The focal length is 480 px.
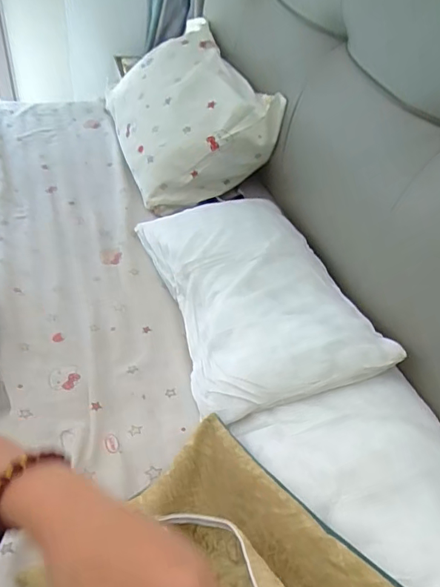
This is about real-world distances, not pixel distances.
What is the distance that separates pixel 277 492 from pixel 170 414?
9.18 inches

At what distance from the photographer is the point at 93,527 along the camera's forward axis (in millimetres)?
236

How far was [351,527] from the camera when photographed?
53.0 centimetres

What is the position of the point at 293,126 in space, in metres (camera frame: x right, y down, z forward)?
(0.147, -0.323, 1.016)

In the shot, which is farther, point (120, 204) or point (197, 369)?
point (120, 204)

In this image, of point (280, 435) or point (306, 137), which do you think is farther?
point (306, 137)

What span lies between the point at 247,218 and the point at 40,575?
68.6 cm

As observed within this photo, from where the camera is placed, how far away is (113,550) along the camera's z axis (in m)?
0.228

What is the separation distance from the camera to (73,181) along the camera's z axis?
1168mm

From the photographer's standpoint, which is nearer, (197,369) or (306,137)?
(197,369)

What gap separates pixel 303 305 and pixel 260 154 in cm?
44.9

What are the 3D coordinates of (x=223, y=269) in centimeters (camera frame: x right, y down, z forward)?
(0.7, -3.7, 84.7)

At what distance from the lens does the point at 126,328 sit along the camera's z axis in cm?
85.1

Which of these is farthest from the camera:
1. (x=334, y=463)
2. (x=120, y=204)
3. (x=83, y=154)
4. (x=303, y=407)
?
(x=83, y=154)

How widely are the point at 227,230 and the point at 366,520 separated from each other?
1.856 feet

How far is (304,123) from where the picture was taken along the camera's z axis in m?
0.997

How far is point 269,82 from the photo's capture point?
131.8 cm

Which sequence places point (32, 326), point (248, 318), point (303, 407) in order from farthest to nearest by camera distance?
point (32, 326) → point (248, 318) → point (303, 407)

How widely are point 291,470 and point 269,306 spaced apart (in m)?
0.269

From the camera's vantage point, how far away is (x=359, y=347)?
27.06 inches

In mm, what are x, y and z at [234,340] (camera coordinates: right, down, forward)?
(22, 72, 726)

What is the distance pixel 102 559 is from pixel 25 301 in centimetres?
72.3

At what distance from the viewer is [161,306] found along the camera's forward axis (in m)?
0.887
